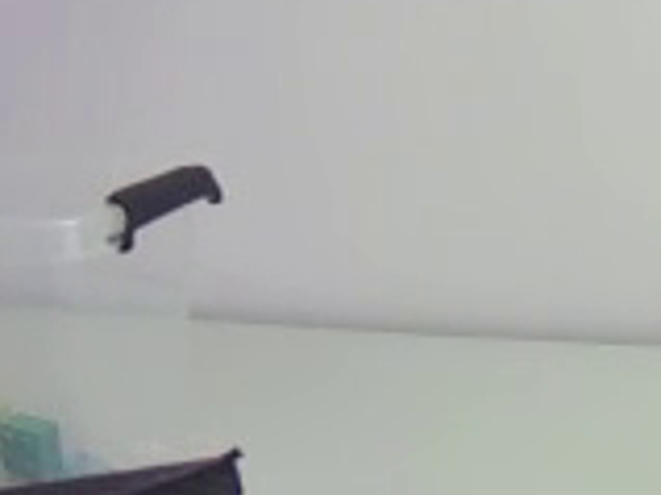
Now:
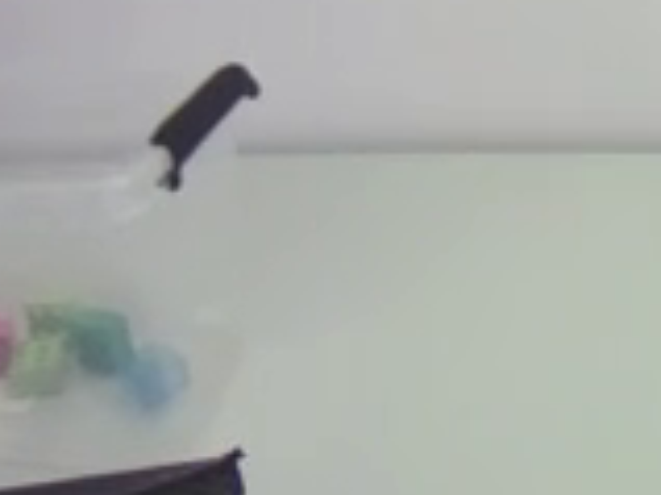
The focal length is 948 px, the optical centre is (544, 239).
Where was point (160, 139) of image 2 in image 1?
[116, 200]
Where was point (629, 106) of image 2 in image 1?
[593, 291]
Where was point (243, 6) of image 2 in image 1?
[213, 162]
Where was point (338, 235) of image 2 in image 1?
[288, 390]
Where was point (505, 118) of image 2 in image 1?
[466, 298]
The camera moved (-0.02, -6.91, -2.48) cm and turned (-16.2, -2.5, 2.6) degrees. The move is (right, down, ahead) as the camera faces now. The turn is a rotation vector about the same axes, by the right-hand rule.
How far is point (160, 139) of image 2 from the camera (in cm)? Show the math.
Same point in image 1: (116, 200)
Lens distortion: too large to triangulate
Estimated depth ~ 38.7 cm
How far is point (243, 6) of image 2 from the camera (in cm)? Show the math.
Same point in image 1: (213, 162)
Lens distortion: too large to triangulate
Estimated depth ~ 76.7 cm
